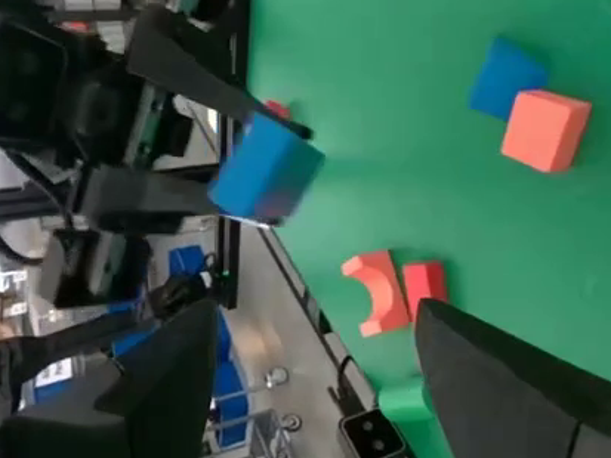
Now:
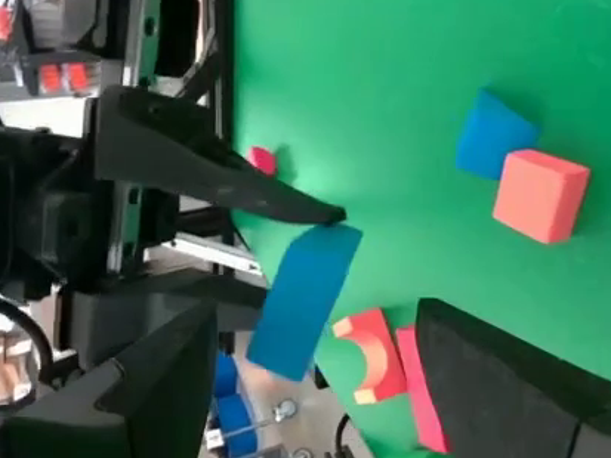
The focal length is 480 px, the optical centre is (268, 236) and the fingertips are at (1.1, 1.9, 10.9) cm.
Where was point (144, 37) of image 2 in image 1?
out of view
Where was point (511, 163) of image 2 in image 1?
[521, 100]
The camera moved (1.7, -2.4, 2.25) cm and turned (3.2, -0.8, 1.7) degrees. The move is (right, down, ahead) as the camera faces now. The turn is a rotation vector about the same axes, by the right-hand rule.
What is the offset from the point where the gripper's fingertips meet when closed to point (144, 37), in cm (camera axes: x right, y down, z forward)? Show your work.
Same point in image 1: out of view, so can't triangulate
Depth ≈ 16.1 cm
Right of the camera = (x − centre x) × depth ÷ focal length = (144 − 268) × 16.1 ÷ 480 = -4.2 cm
Down from the camera = (y − centre y) × depth ÷ focal length = (37 − 236) × 16.1 ÷ 480 = -6.7 cm
From the fingertips = (right, down, depth) − fingertips = (-4.2, -6.7, 16.1) − (1.1, 1.9, 10.9) = (-5.3, -8.6, 5.2) cm
Between the fingers? no
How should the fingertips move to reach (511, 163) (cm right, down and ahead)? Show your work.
Same point in image 1: (521, 100)
Lens distortion: small
Corrected for the turn = (521, 100) rotated by (-3.2, 0.8, -1.7) degrees = (522, 120)
Parallax in y = 120 − 163 = -43 px
Pixels from centre = 120 − 236 = -116 px
Depth = (focal length × move down − pixels from centre × move ahead) ÷ parallax = (480 × (-2.4) − (-116) × 2.25) ÷ (-43) = (-1152 − (-261)) ÷ (-43) = -891 ÷ (-43) = 20.7 cm
Right of the camera = (x − centre x) × depth ÷ focal length = (511 − 268) × 20.7 ÷ 480 = 10.5 cm
Down from the camera = (y − centre y) × depth ÷ focal length = (163 − 236) × 20.7 ÷ 480 = -3.1 cm
From the fingertips = (right, down, depth) − fingertips = (10.5, -3.1, 20.7) − (1.1, 1.9, 10.9) = (9.4, -5.0, 9.8) cm
Between the fingers? no
